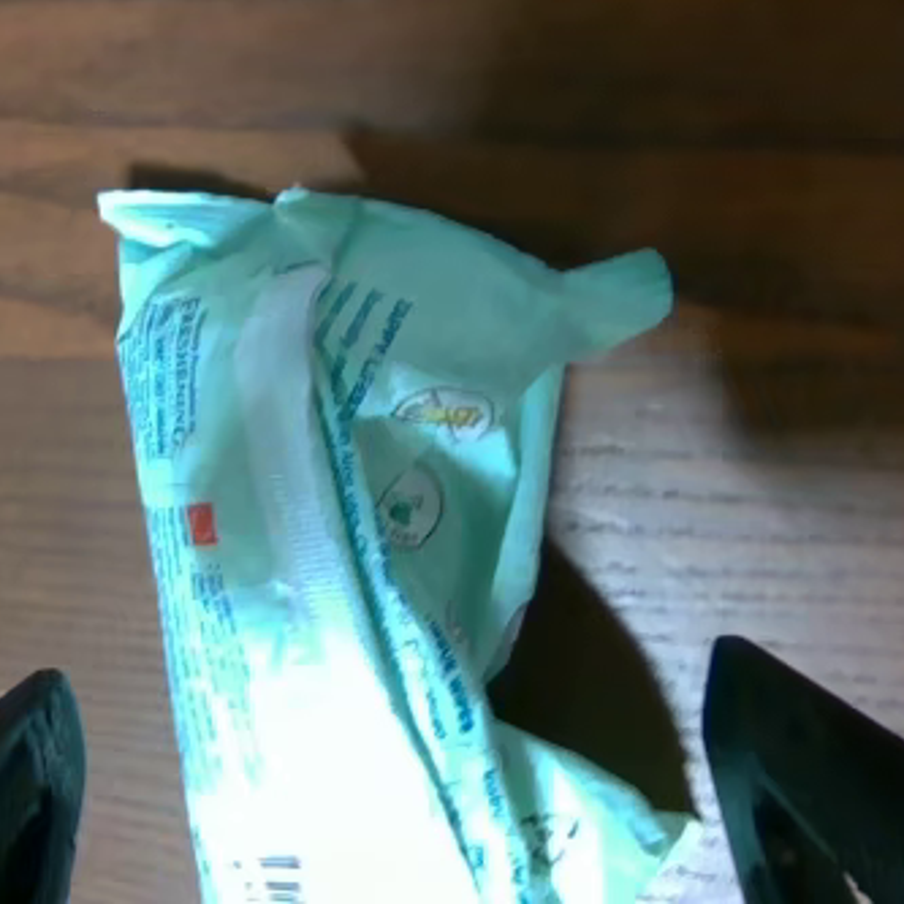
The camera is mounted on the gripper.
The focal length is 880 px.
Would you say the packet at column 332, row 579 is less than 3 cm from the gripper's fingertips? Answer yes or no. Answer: yes
